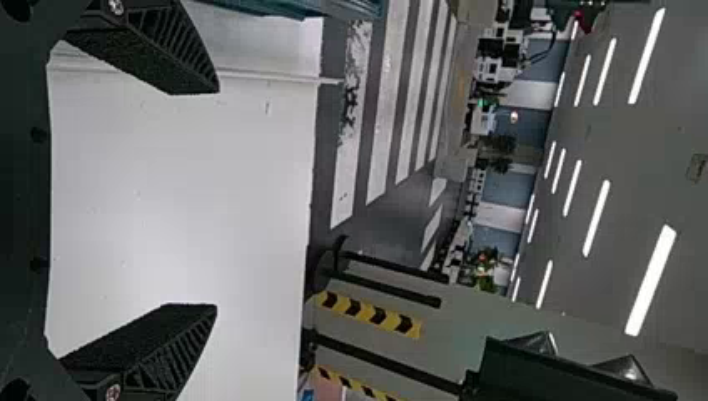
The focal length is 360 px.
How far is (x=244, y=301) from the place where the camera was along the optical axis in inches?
21.05

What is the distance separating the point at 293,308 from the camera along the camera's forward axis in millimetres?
682

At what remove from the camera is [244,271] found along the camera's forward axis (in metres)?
0.52

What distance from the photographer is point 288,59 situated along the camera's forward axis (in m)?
0.51

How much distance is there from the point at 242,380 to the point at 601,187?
657.1 cm

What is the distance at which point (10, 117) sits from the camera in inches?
4.80

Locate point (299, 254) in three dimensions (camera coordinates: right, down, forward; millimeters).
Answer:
(-100, 103, 669)

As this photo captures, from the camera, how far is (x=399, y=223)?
486.0cm

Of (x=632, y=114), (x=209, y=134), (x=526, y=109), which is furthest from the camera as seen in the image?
(x=526, y=109)

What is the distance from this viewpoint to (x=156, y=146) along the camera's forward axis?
34.9 centimetres

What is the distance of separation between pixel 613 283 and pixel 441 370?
10.661ft

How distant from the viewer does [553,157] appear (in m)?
11.14

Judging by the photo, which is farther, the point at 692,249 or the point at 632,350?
the point at 692,249

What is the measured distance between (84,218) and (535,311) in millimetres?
3119

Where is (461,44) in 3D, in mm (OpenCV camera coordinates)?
(1862, -2679, 6243)

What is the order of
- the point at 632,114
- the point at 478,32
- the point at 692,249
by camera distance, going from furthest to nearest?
the point at 478,32 → the point at 632,114 → the point at 692,249

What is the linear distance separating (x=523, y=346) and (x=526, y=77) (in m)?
14.65

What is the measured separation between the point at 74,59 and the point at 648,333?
14.760 ft

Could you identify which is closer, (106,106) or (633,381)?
(106,106)

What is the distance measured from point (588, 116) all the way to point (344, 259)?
288.35 inches

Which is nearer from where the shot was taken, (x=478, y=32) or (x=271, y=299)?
(x=271, y=299)

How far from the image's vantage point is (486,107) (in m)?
8.74

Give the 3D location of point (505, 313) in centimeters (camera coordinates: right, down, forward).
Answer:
(115.8, 88.0, 276.7)
